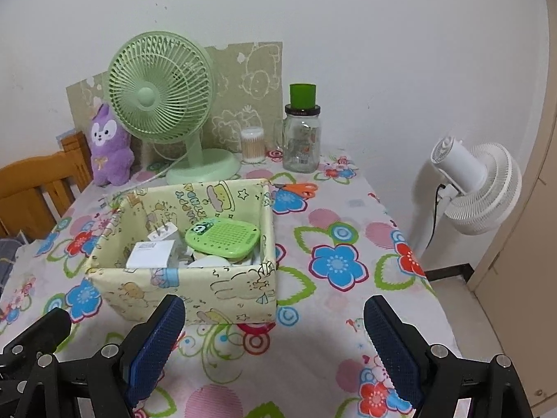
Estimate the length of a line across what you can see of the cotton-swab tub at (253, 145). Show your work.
Real size ≈ 8.7 cm
Edges: (251, 126), (254, 163)
Size in pixels = sqrt((254 - 251)^2 + (163 - 126)^2) = 37 px
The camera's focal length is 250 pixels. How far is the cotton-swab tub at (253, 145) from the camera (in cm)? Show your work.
Distance from the camera = focal length * real size / size in pixels = 250 * 8.7 / 37 = 58.8 cm
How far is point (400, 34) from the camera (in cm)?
44.0
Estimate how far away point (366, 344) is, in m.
0.243
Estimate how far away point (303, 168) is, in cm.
52.2
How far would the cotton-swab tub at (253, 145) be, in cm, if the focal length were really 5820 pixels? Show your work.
Distance from the camera = focal length * real size / size in pixels = 5820 * 8.7 / 37 = 1368.5 cm
